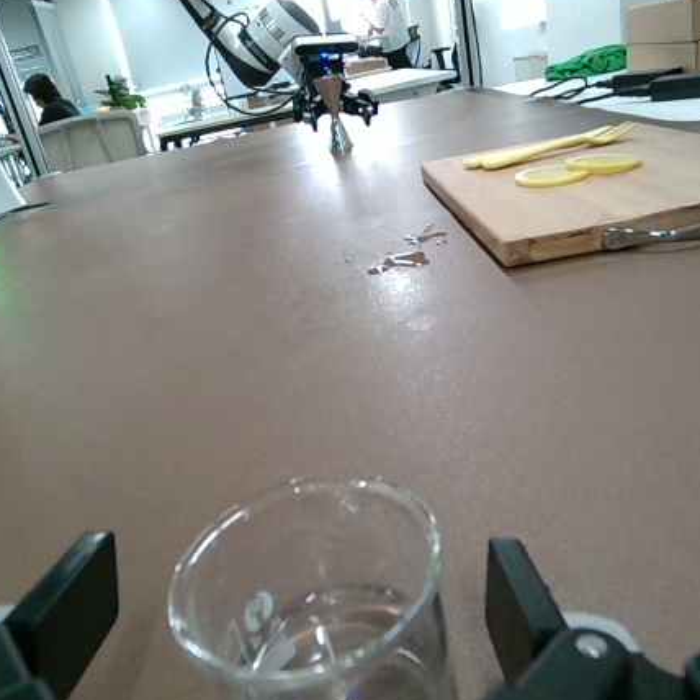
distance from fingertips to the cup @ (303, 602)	2.2 cm
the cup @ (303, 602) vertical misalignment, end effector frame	down 2.0 cm
